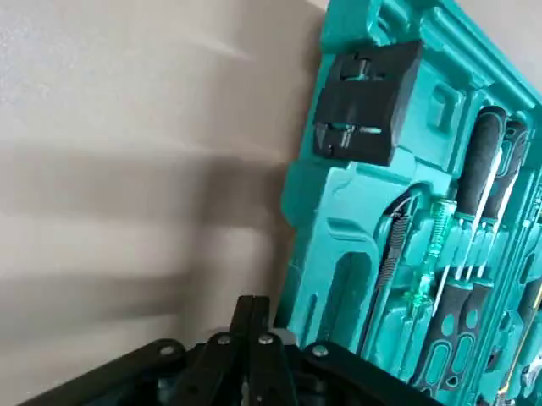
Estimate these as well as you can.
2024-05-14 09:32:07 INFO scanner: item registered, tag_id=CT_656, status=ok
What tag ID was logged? The logged tag ID is CT_656.
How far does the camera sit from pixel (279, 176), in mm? 190
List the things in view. Teal tool case, hand tools, black gripper, pale surface
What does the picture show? A black gripper is near a teal plastic tool case holding several hand tools, on a pale, smooth surface.
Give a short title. Gripper beside a teal tool case
